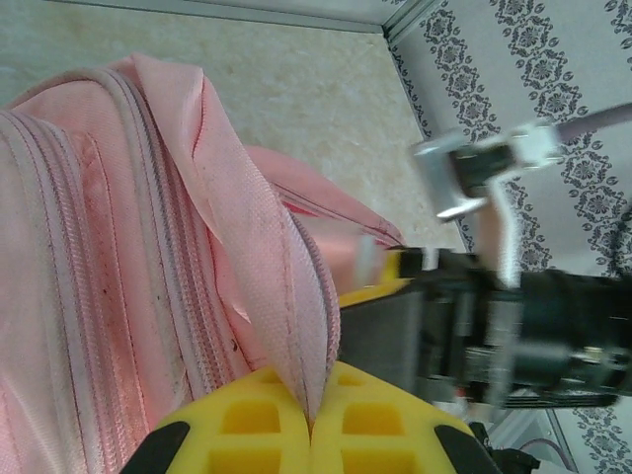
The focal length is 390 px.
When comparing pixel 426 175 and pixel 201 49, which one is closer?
pixel 426 175

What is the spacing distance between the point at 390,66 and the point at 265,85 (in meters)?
0.31

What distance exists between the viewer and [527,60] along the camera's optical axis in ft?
2.13

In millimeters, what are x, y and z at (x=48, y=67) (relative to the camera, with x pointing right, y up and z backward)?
(-285, 189, -420)

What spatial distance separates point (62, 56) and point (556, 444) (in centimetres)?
100.3

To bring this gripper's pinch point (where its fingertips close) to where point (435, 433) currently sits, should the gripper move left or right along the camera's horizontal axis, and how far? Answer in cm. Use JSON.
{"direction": "right", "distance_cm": 1.9}

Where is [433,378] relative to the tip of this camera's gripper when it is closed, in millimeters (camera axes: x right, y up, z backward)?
(53, -26, -75)

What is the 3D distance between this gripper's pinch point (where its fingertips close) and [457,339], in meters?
0.09

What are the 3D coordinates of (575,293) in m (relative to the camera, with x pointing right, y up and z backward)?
(0.121, -0.024, -0.176)

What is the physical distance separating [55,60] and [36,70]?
0.03 meters

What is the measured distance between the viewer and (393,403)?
0.234 feet

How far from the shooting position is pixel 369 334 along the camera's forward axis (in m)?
0.17

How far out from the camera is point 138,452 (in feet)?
0.19

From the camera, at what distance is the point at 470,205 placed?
0.17 meters

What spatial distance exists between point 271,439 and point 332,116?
2.040 feet

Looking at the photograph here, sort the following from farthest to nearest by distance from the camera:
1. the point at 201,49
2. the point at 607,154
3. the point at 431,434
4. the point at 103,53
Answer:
the point at 607,154 → the point at 201,49 → the point at 103,53 → the point at 431,434

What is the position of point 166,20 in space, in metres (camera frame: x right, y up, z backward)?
(-0.191, 0.293, -0.513)

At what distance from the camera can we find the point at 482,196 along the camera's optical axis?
0.17 meters

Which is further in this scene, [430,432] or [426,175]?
[426,175]

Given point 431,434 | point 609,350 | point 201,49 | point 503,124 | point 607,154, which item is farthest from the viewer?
point 503,124

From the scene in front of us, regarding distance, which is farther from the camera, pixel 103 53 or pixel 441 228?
pixel 441 228

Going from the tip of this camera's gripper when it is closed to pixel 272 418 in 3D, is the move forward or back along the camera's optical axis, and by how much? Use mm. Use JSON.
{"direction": "back", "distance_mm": 22}

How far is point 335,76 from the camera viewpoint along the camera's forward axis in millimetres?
664

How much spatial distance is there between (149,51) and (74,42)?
8.3 cm

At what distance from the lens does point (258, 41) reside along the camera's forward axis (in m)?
0.59

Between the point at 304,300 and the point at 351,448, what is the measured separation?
0.03 meters

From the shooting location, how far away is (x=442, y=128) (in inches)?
31.46
